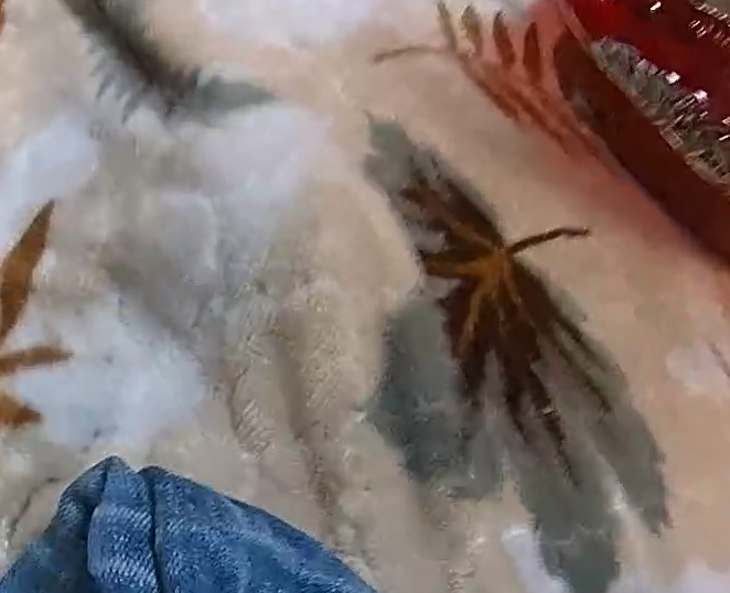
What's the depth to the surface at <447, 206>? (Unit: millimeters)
It's roughly 232 mm from the lens.
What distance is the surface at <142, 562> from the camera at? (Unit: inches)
Somewhere near 4.1 in.
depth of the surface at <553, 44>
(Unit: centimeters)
I'd estimate 32.4 cm.
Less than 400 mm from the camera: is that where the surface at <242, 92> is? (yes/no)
Yes
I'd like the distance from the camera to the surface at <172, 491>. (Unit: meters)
That's 0.116 m.
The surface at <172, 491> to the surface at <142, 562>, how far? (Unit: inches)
My estimate is 0.6 in.
